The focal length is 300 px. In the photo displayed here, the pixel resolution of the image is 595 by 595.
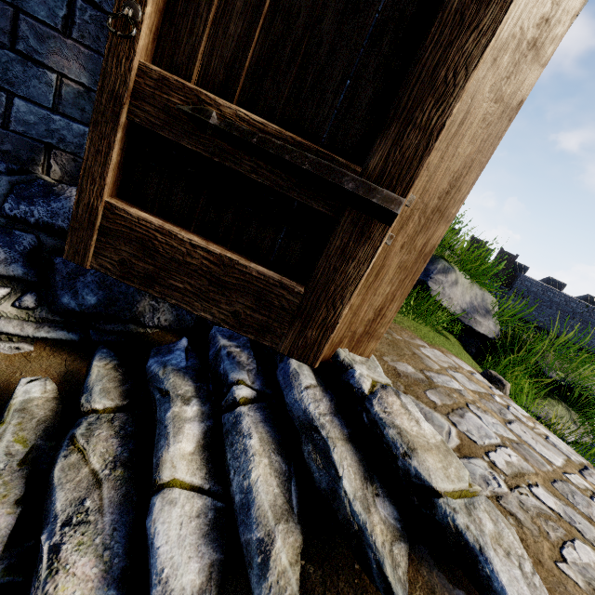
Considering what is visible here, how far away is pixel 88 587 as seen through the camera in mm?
952

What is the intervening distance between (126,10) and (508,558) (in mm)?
2436

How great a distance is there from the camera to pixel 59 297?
161 cm

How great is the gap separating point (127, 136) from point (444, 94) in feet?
4.28

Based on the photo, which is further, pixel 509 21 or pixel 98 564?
pixel 509 21

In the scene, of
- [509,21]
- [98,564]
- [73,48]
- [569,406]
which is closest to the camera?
[98,564]

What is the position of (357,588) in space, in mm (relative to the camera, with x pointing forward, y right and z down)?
(945, 191, 926)

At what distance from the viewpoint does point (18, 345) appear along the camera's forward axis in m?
1.61

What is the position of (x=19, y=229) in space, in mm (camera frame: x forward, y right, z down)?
(1572, -1472, -361)

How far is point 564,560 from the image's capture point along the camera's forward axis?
1.18 m

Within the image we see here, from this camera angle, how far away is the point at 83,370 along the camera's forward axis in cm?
165

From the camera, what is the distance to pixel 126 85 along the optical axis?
119 centimetres

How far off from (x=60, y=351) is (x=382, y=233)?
1.84 m

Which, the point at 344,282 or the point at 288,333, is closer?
the point at 344,282

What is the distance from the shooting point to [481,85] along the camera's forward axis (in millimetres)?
1357

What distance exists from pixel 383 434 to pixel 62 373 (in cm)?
171

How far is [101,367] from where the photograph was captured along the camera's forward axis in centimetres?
163

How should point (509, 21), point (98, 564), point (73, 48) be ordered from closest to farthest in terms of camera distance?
1. point (98, 564)
2. point (509, 21)
3. point (73, 48)

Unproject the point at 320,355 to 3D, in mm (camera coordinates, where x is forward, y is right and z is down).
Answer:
(1476, 113, 288)

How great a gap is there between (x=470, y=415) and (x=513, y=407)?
0.92 metres

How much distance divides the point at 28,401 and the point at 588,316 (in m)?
26.5

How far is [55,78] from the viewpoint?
1601 millimetres

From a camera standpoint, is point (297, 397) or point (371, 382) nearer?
point (297, 397)
